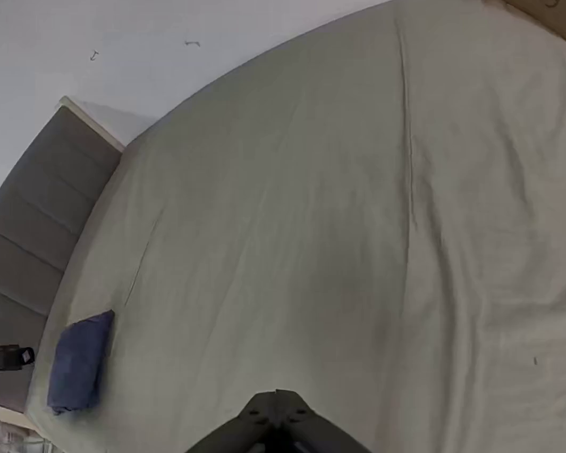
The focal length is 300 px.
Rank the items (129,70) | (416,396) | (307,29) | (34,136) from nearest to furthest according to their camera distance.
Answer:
(416,396), (307,29), (129,70), (34,136)

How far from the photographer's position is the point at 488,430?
161 millimetres

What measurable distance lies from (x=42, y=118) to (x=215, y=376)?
1482 millimetres

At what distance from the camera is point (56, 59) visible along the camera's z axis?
87.3 centimetres

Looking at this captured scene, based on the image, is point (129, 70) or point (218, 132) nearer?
point (218, 132)

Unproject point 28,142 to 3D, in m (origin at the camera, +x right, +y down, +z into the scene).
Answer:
(-1.304, -0.498, 1.177)

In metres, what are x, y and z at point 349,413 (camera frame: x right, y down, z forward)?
(0.061, 0.162, 0.225)

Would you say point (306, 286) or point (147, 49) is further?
point (147, 49)

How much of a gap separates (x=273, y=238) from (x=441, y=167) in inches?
9.02

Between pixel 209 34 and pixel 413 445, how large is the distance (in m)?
1.148

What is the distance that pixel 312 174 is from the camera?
0.431m

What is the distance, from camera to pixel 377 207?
1.120ft

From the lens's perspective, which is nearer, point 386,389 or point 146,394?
point 386,389

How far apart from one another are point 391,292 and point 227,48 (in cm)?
99.6

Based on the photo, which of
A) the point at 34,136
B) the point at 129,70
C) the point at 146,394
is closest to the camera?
the point at 146,394

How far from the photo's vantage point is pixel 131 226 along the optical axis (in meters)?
0.673

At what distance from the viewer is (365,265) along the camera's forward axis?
0.307 metres

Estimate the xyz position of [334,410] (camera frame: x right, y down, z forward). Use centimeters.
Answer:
(4.8, 16.3, 23.3)

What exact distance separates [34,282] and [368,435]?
1015mm

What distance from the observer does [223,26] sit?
870 millimetres

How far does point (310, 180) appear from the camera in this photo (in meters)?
0.426

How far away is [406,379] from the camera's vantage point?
0.220 metres

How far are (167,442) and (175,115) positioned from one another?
1.036 meters
